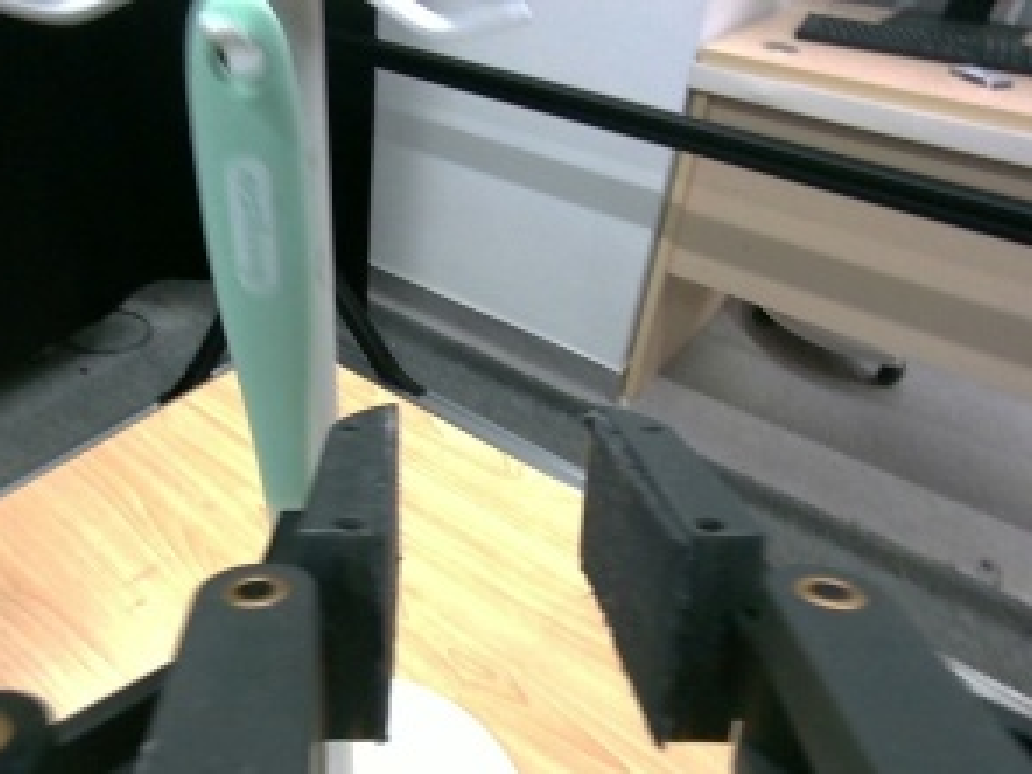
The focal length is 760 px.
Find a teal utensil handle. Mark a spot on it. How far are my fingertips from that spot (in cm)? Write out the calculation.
Where the fingertips would meet: at (488, 478), depth ≈ 11.2 cm
Teal utensil handle: at (264, 225), depth ≈ 11.4 cm
Forward = object depth - fingertip depth = 11.4 - 11.2 = 0.2 cm
Right of the fingertips ≈ -3.3 cm
Down from the fingertips ≈ -3.8 cm
Straight-line distance = sqrt(forward^2 + right^2 + down^2) = sqrt(0.2^2 + (-3.3)^2 + (-3.8)^2) = 5.0 cm
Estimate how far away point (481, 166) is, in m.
1.641
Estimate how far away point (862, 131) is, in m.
1.171
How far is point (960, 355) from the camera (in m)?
1.260
